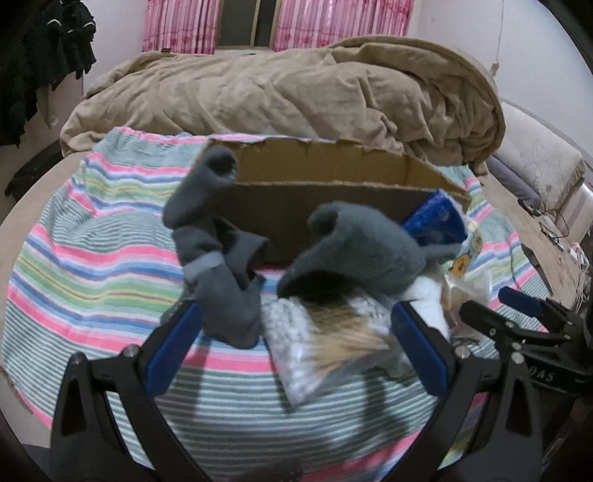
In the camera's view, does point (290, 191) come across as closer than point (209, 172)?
No

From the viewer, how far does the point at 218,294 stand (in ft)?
0.38

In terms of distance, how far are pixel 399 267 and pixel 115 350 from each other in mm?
192

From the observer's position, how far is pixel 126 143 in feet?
0.91

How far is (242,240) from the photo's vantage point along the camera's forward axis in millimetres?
132

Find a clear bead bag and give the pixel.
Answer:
(315,341)

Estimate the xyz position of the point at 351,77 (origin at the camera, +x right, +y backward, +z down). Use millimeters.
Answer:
(113, -360, -326)

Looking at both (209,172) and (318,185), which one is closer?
(209,172)

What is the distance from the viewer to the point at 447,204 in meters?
0.14

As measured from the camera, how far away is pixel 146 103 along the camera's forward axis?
34.6 centimetres

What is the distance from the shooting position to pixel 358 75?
1.189ft

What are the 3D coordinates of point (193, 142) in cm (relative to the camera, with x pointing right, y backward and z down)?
(-16.9, -32.8, -16.2)

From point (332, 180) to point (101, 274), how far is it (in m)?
0.27

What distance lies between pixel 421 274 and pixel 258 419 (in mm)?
145

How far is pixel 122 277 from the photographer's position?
0.474 feet

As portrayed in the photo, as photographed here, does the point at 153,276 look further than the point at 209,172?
Yes

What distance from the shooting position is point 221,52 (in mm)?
1856

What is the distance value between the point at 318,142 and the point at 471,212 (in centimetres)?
37.7
